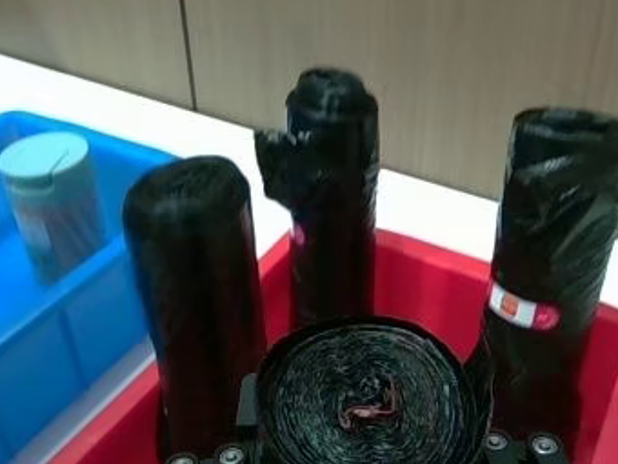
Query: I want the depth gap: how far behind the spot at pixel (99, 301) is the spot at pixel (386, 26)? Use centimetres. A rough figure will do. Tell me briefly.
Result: Close to 12 centimeters.
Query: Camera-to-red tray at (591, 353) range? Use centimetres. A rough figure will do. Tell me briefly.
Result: Estimated at 31 centimeters.
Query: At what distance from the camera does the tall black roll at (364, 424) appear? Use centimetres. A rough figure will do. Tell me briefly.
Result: Looks like 14 centimeters.
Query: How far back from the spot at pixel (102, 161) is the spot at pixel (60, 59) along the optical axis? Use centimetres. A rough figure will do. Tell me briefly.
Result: Approximately 25 centimeters.
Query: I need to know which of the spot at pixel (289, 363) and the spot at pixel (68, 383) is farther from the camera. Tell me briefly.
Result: The spot at pixel (68, 383) is the more distant one.
